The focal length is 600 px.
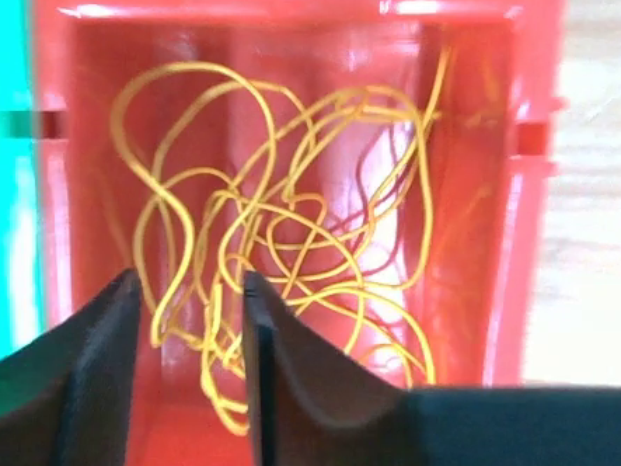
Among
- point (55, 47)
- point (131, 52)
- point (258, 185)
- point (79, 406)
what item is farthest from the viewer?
point (258, 185)

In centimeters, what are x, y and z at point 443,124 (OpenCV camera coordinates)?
(3.9, -3.3, 18.8)

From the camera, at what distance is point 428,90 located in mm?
205

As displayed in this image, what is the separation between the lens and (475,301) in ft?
0.516

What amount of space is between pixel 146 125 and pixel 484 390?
172 millimetres

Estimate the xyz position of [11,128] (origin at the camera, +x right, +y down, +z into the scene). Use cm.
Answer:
(-7.5, -2.6, 14.1)

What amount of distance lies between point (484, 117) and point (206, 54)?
94mm

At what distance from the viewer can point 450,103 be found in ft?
0.600

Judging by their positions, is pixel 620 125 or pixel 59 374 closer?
pixel 59 374

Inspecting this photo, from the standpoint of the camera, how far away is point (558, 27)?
0.441 ft

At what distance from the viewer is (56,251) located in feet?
0.484

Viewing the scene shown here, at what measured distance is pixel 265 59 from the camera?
20.6 cm

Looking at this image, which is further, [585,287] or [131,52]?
[585,287]

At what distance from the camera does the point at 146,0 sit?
13.2 centimetres

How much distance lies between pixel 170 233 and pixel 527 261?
0.121 metres

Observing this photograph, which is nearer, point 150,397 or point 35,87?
point 35,87

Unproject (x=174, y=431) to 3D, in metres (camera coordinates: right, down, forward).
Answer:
(-0.053, 0.076, 0.229)

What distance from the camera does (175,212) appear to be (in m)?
0.212

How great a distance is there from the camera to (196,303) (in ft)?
0.748

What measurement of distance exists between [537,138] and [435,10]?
3.6cm

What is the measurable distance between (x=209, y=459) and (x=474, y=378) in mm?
106

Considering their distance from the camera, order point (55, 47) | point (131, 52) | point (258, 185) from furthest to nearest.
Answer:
1. point (258, 185)
2. point (131, 52)
3. point (55, 47)

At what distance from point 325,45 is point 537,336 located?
12.9 centimetres
